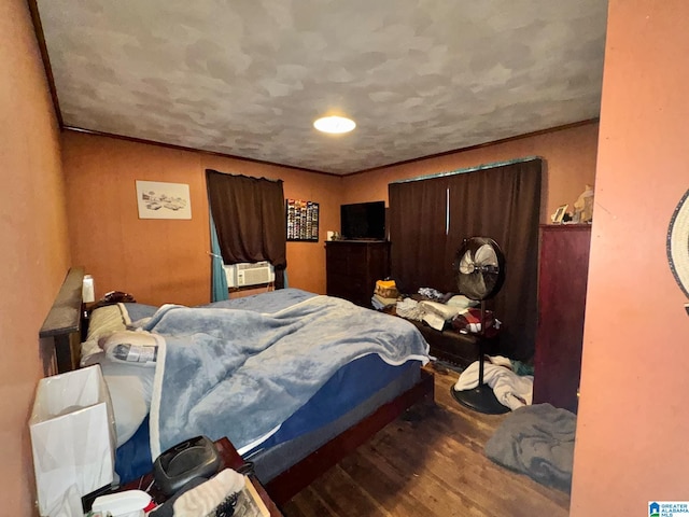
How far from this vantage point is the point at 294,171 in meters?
4.18

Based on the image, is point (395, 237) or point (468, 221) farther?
point (395, 237)

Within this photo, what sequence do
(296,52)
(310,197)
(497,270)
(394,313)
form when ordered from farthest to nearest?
(310,197)
(394,313)
(497,270)
(296,52)

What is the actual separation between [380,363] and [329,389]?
0.41 meters

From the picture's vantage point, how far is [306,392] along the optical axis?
4.59ft

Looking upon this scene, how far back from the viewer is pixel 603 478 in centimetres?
95

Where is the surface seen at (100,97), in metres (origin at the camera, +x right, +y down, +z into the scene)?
(-1.70, -1.12, 1.95)

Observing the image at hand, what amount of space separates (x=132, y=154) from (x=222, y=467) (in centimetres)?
313

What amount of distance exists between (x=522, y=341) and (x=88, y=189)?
448 cm

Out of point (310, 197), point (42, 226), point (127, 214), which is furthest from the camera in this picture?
point (310, 197)

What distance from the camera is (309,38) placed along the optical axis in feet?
4.43

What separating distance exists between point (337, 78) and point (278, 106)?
604mm

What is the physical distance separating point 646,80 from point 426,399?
222cm

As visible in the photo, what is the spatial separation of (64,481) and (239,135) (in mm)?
2688

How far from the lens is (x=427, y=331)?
3072 millimetres

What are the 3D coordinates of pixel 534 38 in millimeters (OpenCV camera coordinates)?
(925, -1072, 1362)

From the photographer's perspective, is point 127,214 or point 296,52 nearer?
point 296,52

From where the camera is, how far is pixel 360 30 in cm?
130

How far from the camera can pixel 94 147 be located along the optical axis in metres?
2.64

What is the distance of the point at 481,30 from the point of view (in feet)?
4.31

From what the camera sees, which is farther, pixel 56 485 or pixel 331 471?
pixel 331 471

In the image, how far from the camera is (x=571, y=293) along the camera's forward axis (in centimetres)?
189

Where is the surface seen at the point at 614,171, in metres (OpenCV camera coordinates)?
(0.84, -0.27, 0.87)
